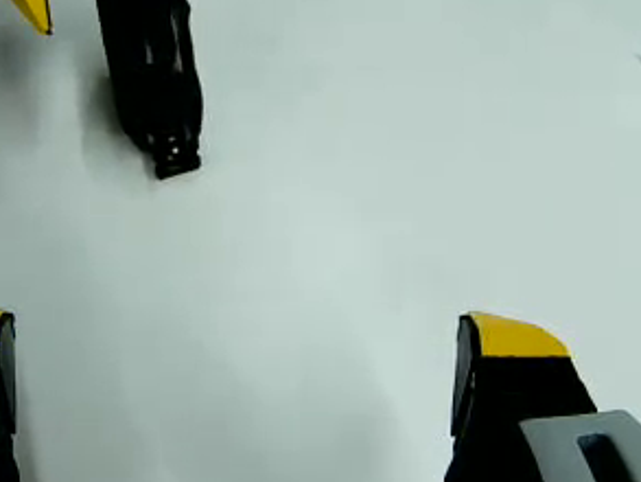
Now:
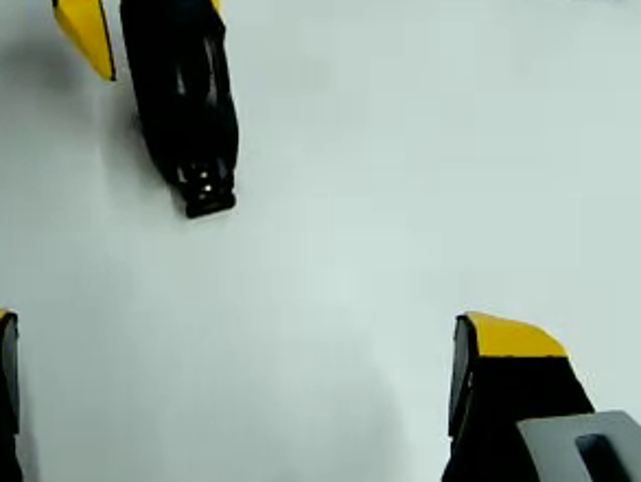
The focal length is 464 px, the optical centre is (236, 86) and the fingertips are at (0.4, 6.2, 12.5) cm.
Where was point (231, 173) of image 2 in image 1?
[197, 137]
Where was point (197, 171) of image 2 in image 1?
[166, 136]
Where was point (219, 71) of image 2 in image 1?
[184, 44]
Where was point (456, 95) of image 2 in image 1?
[412, 69]
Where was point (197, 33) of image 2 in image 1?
[164, 10]
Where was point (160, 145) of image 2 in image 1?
[129, 112]
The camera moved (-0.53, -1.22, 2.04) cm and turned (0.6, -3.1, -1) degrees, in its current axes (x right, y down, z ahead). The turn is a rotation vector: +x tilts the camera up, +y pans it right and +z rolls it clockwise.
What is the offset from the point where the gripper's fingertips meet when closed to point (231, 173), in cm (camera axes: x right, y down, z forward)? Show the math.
Match in image 1: (197, 137)
Lens distortion: small
With the camera's turn undone = (197, 137) rotated by (-0.6, 3.1, 1) degrees = (221, 141)
Disparity in y = 141 − 173 = -32 px
Pixels from centre = 141 − 86 = 55 px
Depth = (focal length × move down − pixels from centre × move ahead) ÷ disparity = (464 × (-1.22) − 55 × 2.04) ÷ (-32) = (-566.08 − 112.2) ÷ (-32) = -678.28 ÷ (-32) = 21.2 cm
Right of the camera = (x − centre x) × depth ÷ focal length = (231 − 236) × 21.2 ÷ 464 = -0.2 cm
Down from the camera = (y − centre y) × depth ÷ focal length = (173 − 86) × 21.2 ÷ 464 = 4.0 cm
From the fingertips = (right, down, depth) − fingertips = (-0.2, 4.0, 21.2) − (0.4, 6.2, 12.5) = (-0.6, -2.2, 8.7) cm
If I closed now, would that point be between the fingertips? no
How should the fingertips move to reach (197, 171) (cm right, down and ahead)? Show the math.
Match in image 1: (166, 136)
Lens distortion: small
With the camera's turn undone = (166, 136) rotated by (-0.6, 3.1, 1) degrees = (191, 140)
Disparity in y = 140 − 171 = -31 px
Pixels from centre = 140 − 86 = 54 px
Depth = (focal length × move down − pixels from centre × move ahead) ÷ disparity = (464 × (-1.22) − 54 × 2.04) ÷ (-31) = (-566.08 − 110.16) ÷ (-31) = -676.24 ÷ (-31) = 21.8 cm
Right of the camera = (x − centre x) × depth ÷ focal length = (197 − 236) × 21.8 ÷ 464 = -1.8 cm
Down from the camera = (y − centre y) × depth ÷ focal length = (171 − 86) × 21.8 ÷ 464 = 4.0 cm
From the fingertips = (right, down, depth) − fingertips = (-1.8, 4.0, 21.8) − (0.4, 6.2, 12.5) = (-2.2, -2.2, 9.3) cm
If I closed now, would that point be between the fingertips? no
